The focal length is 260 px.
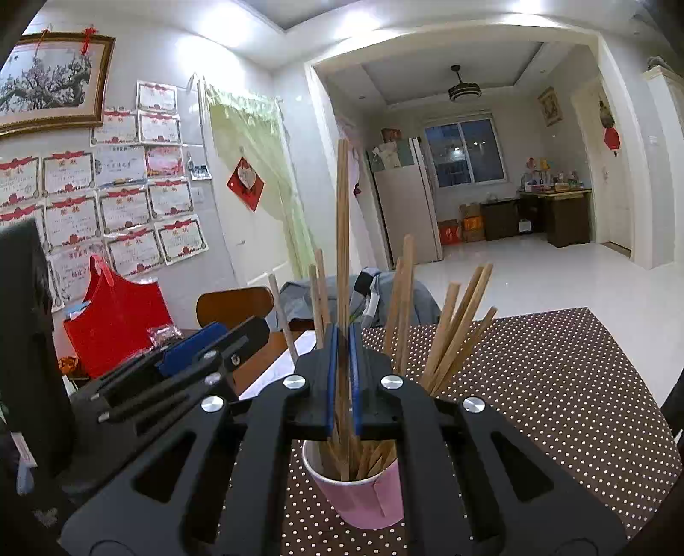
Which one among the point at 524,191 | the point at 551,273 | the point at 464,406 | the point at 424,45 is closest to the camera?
the point at 464,406

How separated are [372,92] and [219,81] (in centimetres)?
254.4

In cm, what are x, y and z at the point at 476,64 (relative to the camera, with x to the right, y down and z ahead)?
(183.5, -273.8, 242.9)

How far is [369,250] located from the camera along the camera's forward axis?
2675 mm

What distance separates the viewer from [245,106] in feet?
5.45

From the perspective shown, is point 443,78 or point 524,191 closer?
point 443,78

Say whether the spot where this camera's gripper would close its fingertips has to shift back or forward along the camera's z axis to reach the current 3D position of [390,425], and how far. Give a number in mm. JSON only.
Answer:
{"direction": "back", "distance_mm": 62}

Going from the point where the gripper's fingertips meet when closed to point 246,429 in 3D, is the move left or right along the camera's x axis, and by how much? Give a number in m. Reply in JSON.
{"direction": "left", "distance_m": 0.028}

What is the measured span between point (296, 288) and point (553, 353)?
0.67 m

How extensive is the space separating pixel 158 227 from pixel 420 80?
3.79 metres

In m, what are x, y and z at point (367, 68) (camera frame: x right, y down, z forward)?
(0.343, -2.457, 2.596)

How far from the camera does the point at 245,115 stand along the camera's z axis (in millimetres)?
1656

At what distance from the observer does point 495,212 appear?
3595 millimetres

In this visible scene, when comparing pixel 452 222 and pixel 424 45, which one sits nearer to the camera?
pixel 424 45

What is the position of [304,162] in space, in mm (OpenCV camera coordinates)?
(-321, -938, 2234)

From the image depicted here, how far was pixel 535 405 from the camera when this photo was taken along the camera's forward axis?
0.755 ft

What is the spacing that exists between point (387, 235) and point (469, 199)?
1.74 meters

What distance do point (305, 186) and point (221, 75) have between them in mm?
1239

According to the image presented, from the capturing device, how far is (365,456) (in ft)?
0.45

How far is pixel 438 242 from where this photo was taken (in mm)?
3406

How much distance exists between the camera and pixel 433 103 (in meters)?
3.76

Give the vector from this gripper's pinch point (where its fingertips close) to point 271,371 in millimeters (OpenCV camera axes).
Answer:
(-133, 163, 345)

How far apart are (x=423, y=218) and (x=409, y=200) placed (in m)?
0.30

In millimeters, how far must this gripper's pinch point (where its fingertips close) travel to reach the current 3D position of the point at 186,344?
93

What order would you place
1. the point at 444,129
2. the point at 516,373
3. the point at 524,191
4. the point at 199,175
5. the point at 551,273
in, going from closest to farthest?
the point at 516,373 < the point at 199,175 < the point at 551,273 < the point at 524,191 < the point at 444,129

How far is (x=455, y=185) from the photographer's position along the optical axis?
408.1cm

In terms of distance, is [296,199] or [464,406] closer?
[464,406]
